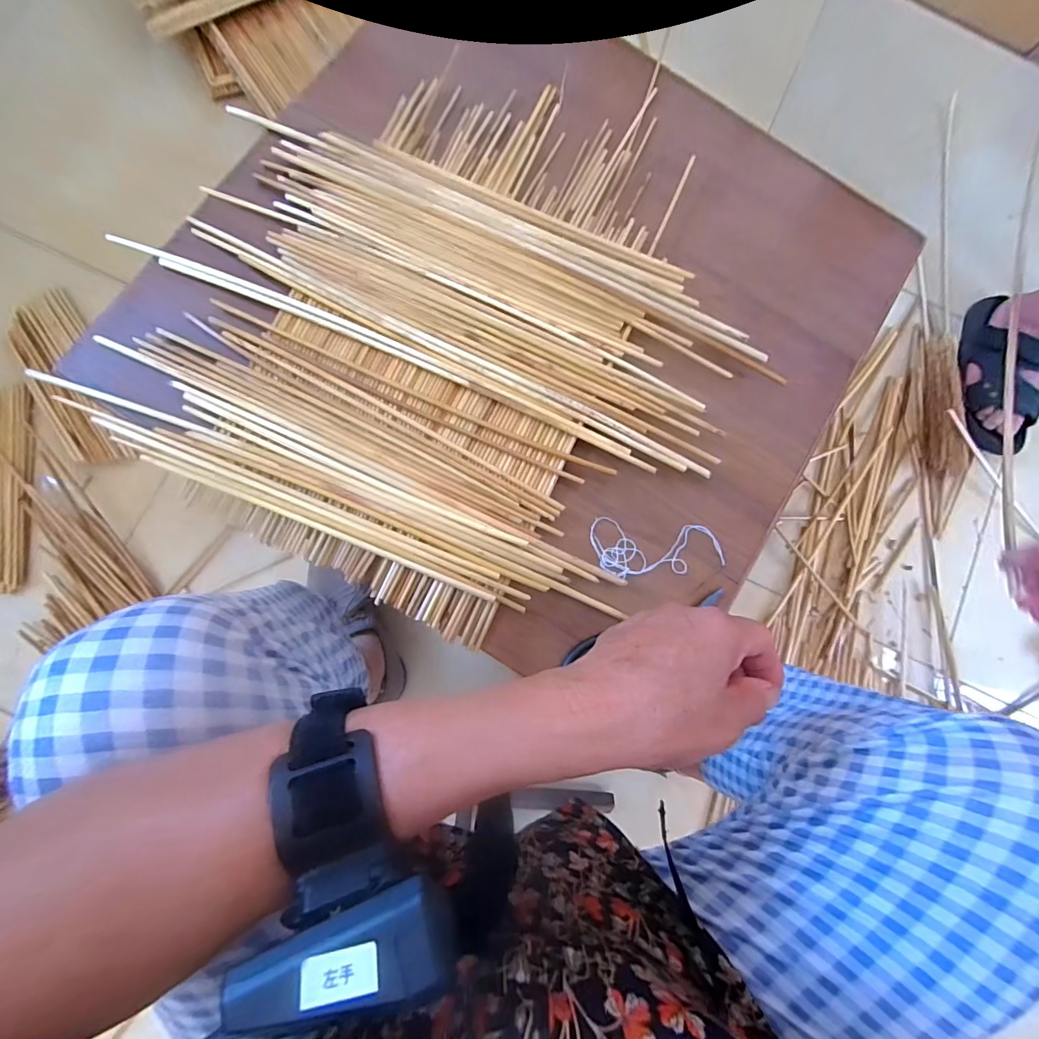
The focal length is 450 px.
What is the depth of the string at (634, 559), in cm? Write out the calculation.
Opposite edges: (590, 546), (725, 557)
Physical size ≈ 13.5 cm
Apparent size = sqrt((725 - 590)^2 + (557 - 546)^2) = 135 px
Distance from the camera = focal length * physical size / apparent size = 450 * 13.5 / 135 = 45.0 cm
